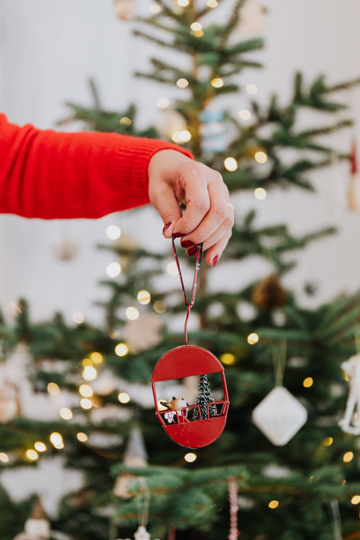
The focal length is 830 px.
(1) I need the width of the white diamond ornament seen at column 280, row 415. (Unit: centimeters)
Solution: 7.6 cm
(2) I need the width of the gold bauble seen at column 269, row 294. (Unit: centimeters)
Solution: 5.6 cm
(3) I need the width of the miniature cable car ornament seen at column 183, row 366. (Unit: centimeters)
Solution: 6.3 cm
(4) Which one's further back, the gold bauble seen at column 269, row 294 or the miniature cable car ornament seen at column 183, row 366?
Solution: the gold bauble
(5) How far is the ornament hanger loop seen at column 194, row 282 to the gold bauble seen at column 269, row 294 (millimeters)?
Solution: 693 mm
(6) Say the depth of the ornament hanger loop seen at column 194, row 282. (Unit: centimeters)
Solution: 73.5 cm
